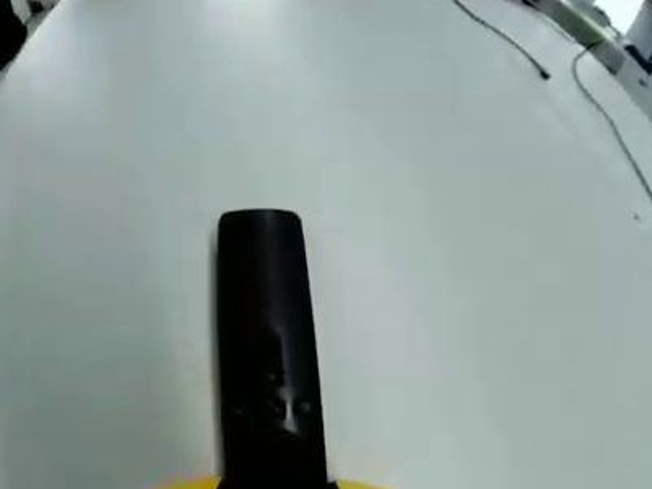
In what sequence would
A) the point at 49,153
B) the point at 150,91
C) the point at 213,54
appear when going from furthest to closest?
1. the point at 213,54
2. the point at 150,91
3. the point at 49,153

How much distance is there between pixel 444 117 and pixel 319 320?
0.181m

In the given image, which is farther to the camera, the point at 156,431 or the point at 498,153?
the point at 498,153

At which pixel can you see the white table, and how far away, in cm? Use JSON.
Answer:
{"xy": [62, 302], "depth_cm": 12.8}

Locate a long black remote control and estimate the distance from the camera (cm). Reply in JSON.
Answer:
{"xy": [270, 367], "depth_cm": 11.4}

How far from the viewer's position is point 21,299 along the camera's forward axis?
12.4cm

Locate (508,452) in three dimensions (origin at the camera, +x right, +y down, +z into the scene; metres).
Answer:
(0.092, 0.092, 0.125)

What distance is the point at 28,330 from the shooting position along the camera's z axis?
4.62 inches

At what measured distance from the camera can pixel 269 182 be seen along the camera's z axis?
0.176 m

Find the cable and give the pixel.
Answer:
(641, 179)

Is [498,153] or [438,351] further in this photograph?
[498,153]

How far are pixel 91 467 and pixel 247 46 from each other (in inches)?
12.06

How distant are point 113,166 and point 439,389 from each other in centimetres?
21.0

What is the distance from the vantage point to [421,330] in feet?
0.487

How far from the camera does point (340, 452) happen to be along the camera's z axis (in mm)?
117

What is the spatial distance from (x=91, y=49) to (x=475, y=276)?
38.6 centimetres

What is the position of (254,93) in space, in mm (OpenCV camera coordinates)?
(-44, -105, 215)

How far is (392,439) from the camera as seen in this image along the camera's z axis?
0.123m

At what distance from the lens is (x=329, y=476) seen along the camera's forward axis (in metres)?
0.112

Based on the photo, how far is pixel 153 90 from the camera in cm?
21.1
